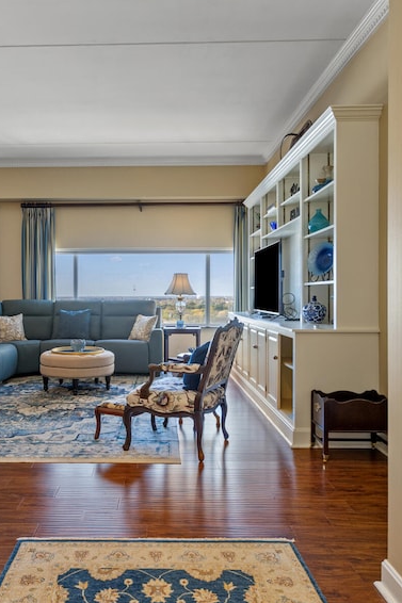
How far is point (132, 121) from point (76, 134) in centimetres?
85

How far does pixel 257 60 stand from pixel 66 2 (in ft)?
5.41

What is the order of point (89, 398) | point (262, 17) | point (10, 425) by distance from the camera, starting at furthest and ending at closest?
point (89, 398) > point (10, 425) > point (262, 17)

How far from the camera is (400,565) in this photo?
6.43 ft

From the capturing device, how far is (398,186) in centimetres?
196

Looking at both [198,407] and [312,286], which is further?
[312,286]

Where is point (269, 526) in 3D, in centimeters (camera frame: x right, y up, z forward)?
(33, -111, 255)

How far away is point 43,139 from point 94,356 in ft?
9.20

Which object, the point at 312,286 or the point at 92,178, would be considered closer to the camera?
the point at 312,286

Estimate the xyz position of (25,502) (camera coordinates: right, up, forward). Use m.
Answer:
(-0.98, -1.11, 2.72)

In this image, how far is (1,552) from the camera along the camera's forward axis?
2.20m

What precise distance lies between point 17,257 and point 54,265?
0.58m

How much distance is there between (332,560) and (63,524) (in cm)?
127

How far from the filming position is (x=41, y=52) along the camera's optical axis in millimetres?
3758

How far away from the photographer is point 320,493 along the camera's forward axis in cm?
300

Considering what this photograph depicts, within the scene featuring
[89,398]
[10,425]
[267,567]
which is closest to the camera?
[267,567]

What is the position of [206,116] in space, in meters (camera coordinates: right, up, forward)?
(0.04, 2.01, 5.41)

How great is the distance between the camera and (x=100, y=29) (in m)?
3.45

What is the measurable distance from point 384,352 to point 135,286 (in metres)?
4.60

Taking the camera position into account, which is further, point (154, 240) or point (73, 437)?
point (154, 240)

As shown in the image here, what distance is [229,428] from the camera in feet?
14.3

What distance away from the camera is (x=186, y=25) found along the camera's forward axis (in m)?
3.45

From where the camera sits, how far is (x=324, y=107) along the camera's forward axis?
4704 millimetres
